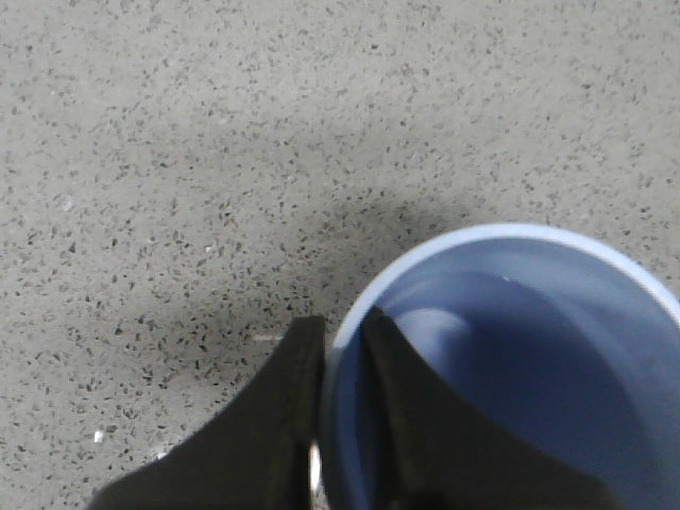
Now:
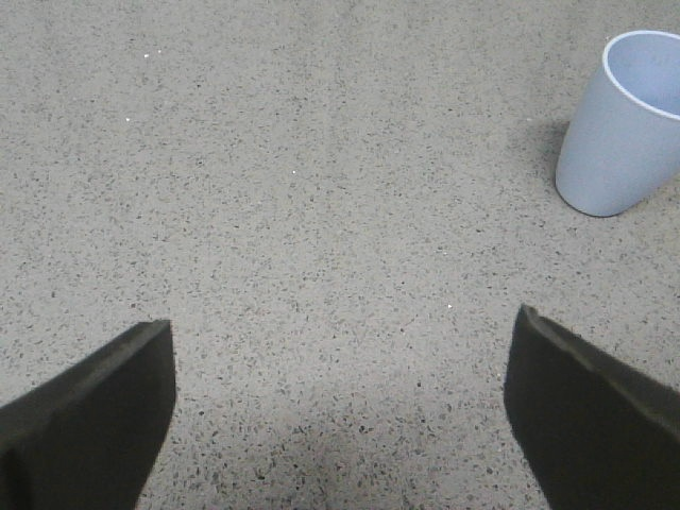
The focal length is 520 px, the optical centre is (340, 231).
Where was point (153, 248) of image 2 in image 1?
[143, 400]
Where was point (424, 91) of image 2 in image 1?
[651, 73]
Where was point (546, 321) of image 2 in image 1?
on the gripper
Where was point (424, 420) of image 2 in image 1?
out of view
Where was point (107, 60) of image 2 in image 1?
out of view
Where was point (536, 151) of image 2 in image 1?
out of view
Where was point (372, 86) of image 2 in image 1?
[554, 51]
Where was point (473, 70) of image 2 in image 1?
out of view
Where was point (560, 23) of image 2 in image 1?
out of view
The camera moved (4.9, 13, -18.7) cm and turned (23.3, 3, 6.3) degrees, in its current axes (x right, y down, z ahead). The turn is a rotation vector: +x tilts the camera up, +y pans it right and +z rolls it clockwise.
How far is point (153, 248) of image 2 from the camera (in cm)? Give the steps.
In image 1: (143, 400)
Lens distortion: small
Corrected for the turn = (143, 400) rotated by (-23.3, -3, -6.3) degrees = (90, 729)
Disparity in y = 729 - 248 = 481 px
Pixels from centre = 729 - 231 = 498 px
Depth = (focal length · move down - pixels from centre · move ahead) / disparity = (520 · 13 - 498 · (-18.7)) / 481 = (6760 - (-9312.6)) / 481 = 16072.6 / 481 = 33.4 cm
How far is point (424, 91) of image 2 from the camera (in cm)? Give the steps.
In image 1: (651, 73)
Lens distortion: small
Corrected for the turn = (651, 73) rotated by (-23.3, -3, -6.3) degrees = (595, 261)
Disparity in x = 595 - 424 = 171 px
Pixels from centre = 595 - 340 = 255 px
Depth = (focal length · move right - pixels from centre · move ahead) / disparity = (520 · 4.9 - 255 · (-18.7)) / 171 = (2548 - (-4768.5)) / 171 = 7316.5 / 171 = 42.8 cm
